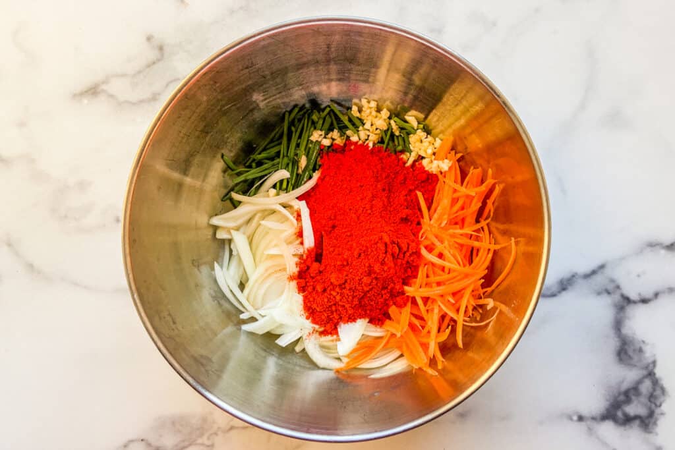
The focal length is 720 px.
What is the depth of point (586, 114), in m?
0.55
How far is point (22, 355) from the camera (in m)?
0.55
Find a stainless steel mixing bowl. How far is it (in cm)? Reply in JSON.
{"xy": [200, 187], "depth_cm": 51.7}
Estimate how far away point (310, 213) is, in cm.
51.6
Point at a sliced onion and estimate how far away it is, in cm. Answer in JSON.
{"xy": [279, 197], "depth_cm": 51.9}
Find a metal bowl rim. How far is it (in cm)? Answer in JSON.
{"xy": [389, 29], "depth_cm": 47.0}
